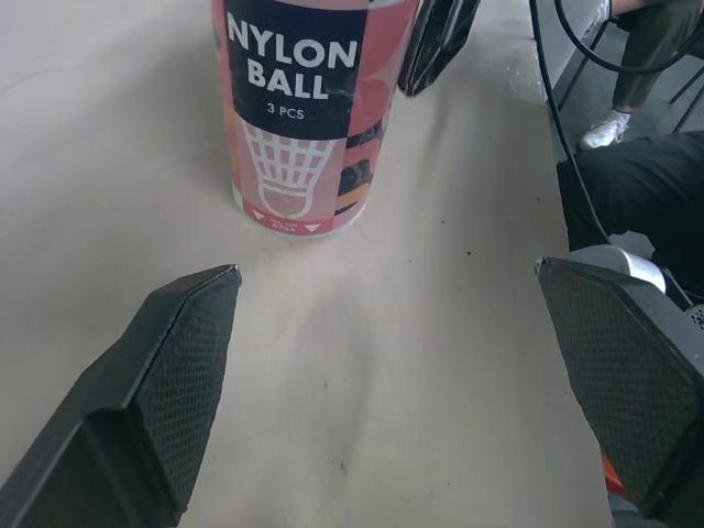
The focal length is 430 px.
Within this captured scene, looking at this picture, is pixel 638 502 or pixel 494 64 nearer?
pixel 638 502

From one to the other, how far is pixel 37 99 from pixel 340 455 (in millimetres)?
223

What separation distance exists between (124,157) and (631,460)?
21.0 cm

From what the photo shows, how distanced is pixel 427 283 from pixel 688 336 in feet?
0.367

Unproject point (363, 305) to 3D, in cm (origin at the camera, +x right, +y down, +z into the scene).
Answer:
(0.4, 1.5, 16.1)

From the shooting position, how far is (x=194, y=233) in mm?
172

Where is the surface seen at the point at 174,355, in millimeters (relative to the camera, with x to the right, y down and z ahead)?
(-28, 14, 66)

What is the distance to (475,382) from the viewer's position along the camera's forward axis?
0.147 m

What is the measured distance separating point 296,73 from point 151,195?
0.097m

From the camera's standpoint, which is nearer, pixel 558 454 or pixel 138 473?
pixel 138 473

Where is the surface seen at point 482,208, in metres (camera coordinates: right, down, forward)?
(0.062, -0.027, 0.208)

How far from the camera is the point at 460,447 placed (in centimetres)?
13.2

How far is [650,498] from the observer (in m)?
0.065

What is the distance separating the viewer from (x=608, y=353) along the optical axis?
7.4cm

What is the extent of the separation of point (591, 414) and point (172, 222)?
0.158m

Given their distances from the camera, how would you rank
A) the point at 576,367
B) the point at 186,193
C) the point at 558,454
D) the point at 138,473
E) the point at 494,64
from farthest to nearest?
the point at 494,64, the point at 186,193, the point at 558,454, the point at 576,367, the point at 138,473

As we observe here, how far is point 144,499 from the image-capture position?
6.2 centimetres

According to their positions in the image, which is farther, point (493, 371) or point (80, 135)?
point (80, 135)

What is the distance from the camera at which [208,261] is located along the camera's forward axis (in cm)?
16.5

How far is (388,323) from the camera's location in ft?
0.517

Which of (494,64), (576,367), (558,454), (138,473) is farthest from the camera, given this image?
(494,64)

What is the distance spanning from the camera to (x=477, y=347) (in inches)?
6.16

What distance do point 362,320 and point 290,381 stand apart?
0.034m
